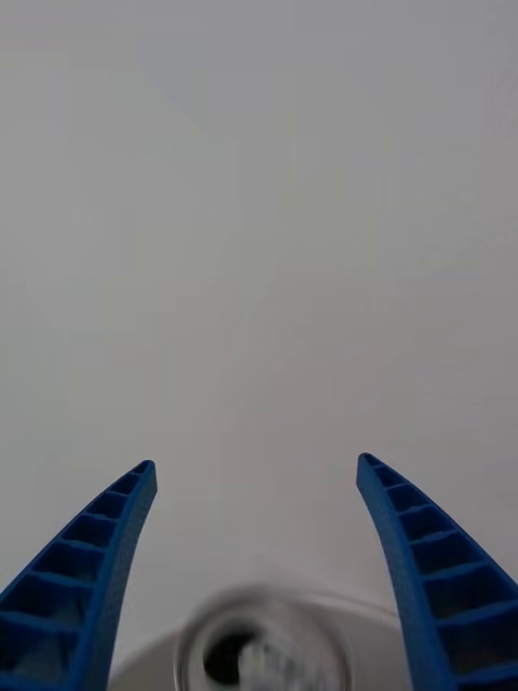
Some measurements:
Input: depth check: the surface at 104,311 beyond the surface at 338,597? Answer yes or no.
Output: yes
Input: Roughly how far is the surface at 162,524 from the surface at 126,262 in the actual scene? A rough figure will do. Write numbers in words.
Output: sixteen centimetres
Input: I'd like the distance from the camera to the surface at 206,510. A rough figure will do. Write numbers in words.
Output: twenty-five centimetres
Input: distance from camera to the surface at 192,412? A rough figure will do. Write numbers in words.
Output: twenty-five centimetres
Input: Looking at this photo, what's the depth of the surface at 162,524? A rough figure will do. Write numbers in words.
Output: twenty-six centimetres
Input: please estimate depth for the surface at 126,262
A rough figure will do. Write numbers in words.
Output: twenty-six centimetres
Input: need distance the surface at 338,597 to the surface at 192,412
A rough figure will do. Write numbers in words.
Output: thirteen centimetres
